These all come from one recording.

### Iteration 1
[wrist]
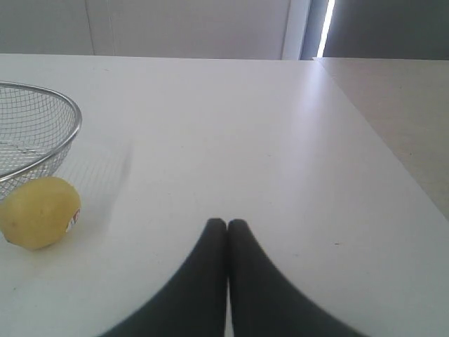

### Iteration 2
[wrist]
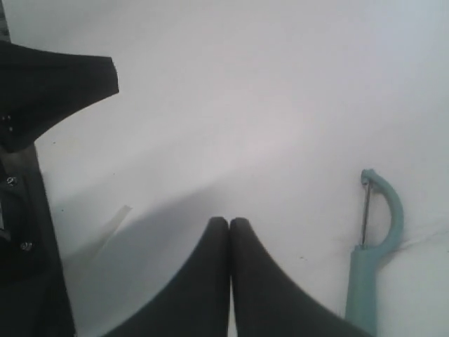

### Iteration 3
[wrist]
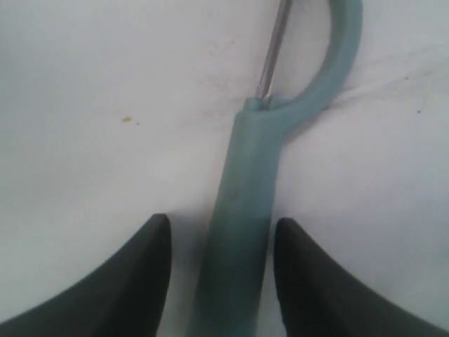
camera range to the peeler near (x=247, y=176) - 11.9 cm
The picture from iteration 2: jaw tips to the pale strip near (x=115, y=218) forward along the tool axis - 19.0 cm
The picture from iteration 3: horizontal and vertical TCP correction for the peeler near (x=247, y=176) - Right: 0.7 cm, then up: 2.5 cm
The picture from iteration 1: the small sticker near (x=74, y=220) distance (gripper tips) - 25.0 cm
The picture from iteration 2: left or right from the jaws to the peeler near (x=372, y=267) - Right
